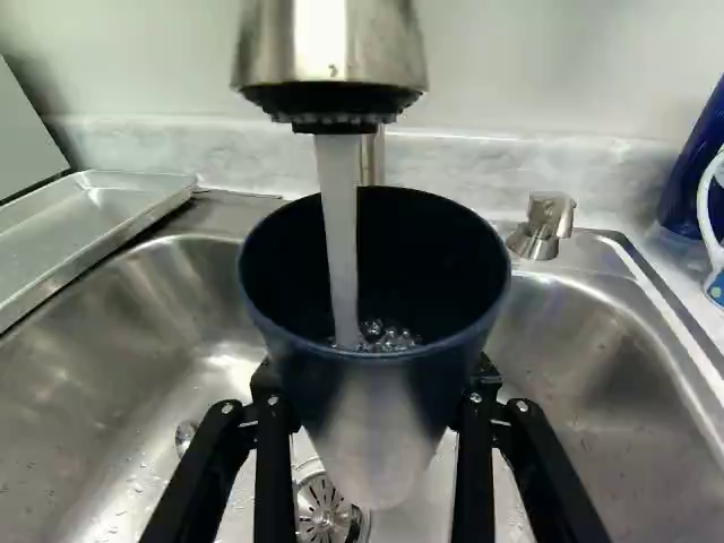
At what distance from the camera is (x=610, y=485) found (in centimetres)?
23.1

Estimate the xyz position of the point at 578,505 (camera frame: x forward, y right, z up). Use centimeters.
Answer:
(8.2, 6.5, -6.9)

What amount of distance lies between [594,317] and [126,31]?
64.4 cm

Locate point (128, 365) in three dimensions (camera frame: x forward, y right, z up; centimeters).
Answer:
(32.4, -29.6, -10.0)

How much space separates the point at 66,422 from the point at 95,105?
1.497 feet

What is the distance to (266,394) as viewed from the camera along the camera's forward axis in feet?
0.40

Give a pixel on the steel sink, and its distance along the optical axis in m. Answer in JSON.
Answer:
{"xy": [137, 351], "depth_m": 0.333}

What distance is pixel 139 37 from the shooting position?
332mm

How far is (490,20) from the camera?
10.52 inches

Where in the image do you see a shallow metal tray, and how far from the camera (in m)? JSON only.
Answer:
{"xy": [96, 220], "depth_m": 0.371}

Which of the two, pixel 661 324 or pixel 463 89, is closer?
pixel 661 324

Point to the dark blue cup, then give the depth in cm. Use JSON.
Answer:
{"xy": [376, 424], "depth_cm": 8.3}

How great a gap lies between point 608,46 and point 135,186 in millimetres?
633

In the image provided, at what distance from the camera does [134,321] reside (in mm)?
327

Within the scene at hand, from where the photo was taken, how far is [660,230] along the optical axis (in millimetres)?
303

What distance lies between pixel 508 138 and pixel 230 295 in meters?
0.41

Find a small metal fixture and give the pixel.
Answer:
(542, 226)

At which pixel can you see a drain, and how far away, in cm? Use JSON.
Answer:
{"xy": [322, 515], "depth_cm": 30.0}

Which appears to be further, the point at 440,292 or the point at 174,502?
the point at 440,292

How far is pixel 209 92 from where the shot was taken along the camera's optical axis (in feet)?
1.19

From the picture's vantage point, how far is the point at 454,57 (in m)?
0.29

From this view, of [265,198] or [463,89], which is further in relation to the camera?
[265,198]
